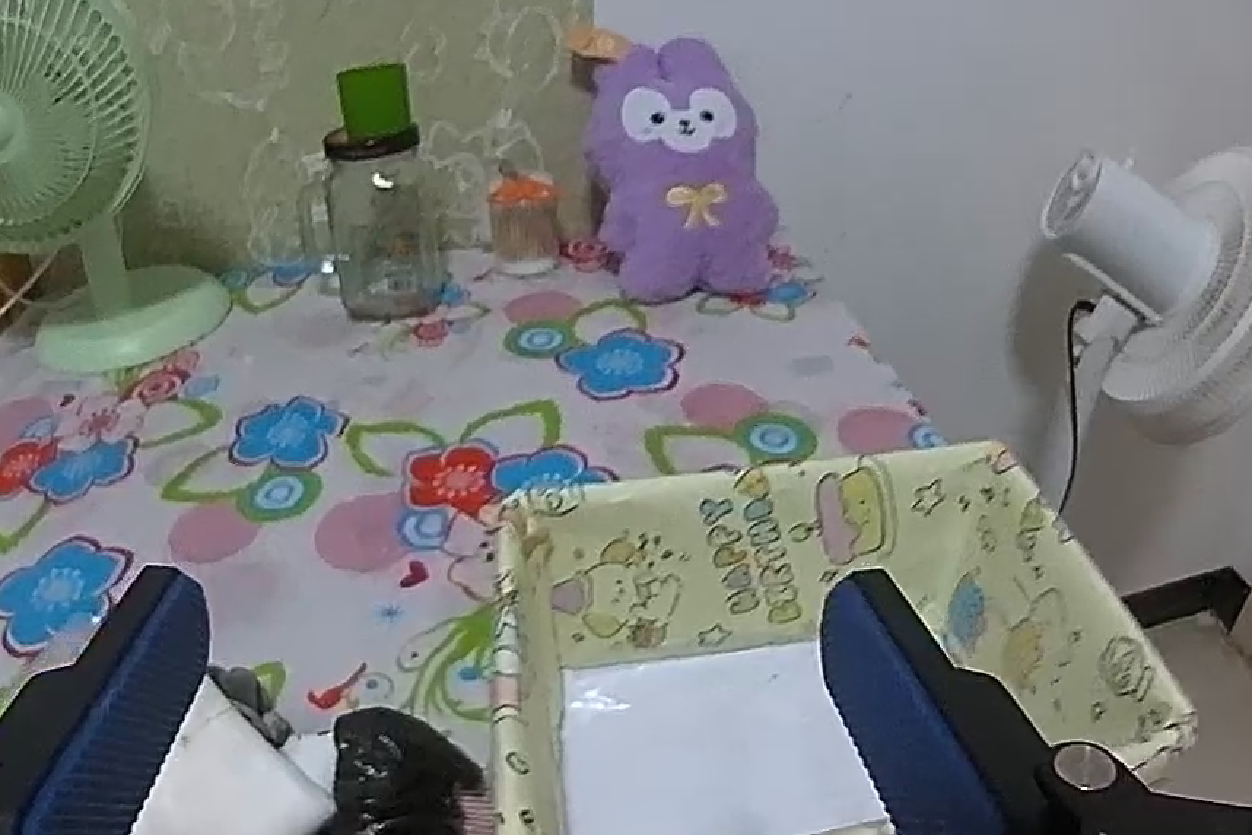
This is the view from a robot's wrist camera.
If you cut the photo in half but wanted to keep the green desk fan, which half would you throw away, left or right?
right
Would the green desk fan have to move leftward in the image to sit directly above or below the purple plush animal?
no
